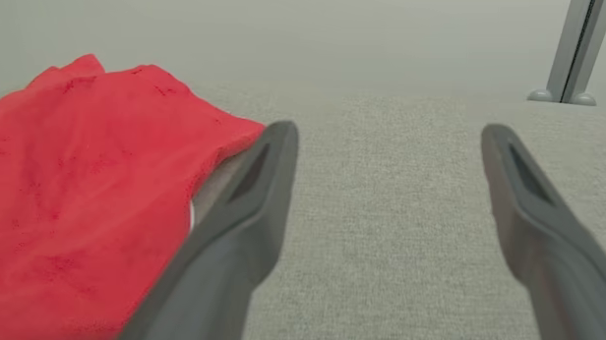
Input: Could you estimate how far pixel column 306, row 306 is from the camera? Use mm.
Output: 242 millimeters.
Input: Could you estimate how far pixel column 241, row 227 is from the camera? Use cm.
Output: 8.2 centimeters.
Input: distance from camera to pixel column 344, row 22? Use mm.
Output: 702 millimeters.
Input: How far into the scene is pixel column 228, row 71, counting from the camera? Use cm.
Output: 78.8 centimeters.
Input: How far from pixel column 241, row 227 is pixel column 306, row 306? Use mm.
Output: 169 millimeters.
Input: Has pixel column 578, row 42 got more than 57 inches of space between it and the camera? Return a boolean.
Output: False
